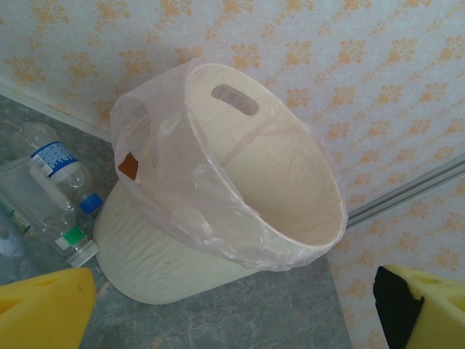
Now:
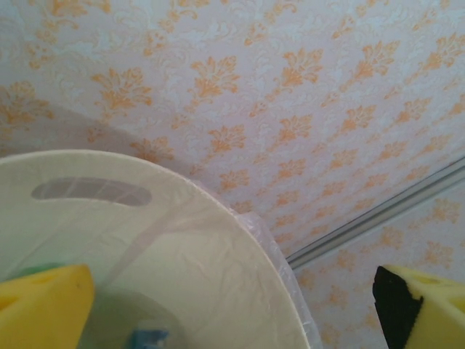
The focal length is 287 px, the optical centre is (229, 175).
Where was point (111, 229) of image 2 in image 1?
[231, 128]
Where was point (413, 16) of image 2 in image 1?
[427, 22]
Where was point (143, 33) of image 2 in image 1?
[264, 24]
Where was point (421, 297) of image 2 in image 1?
on the gripper
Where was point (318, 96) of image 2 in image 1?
[361, 73]
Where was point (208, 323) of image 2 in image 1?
[278, 193]
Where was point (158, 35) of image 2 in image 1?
[272, 25]
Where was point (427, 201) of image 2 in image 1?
[453, 180]
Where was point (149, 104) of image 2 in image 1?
[256, 66]
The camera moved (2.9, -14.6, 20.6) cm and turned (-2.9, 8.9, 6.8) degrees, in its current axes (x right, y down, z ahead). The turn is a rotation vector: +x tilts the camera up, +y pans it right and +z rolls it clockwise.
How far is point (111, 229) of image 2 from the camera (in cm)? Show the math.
Match in image 1: (231, 128)
Lens distortion: small
Corrected for the turn = (231, 128) rotated by (2.9, -8.9, -6.8) degrees = (179, 115)
Shift in y = 115 - 229 = -114 px
Pixels from centre = 115 - 175 = -60 px
Depth = (focal length × move down - pixels from centre × move ahead) / shift = (287 × (-14.6) - (-60) × 20.6) / (-114) = (-4190.2 - (-1236)) / (-114) = -2954.2 / (-114) = 25.9 cm
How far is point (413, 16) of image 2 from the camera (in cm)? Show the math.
Match in image 1: (427, 22)
Lens distortion: small
Corrected for the turn = (427, 22) rotated by (2.9, -8.9, -6.8) degrees = (353, -2)
Shift in x = 353 - 413 = -60 px
Pixels from centre = 353 - 229 = 124 px
Depth = (focal length × move right - pixels from centre × move ahead) / shift = (287 × 2.9 - 124 × 20.6) / (-60) = (832.3 - 2554.4) / (-60) = -1722.1 / (-60) = 28.7 cm
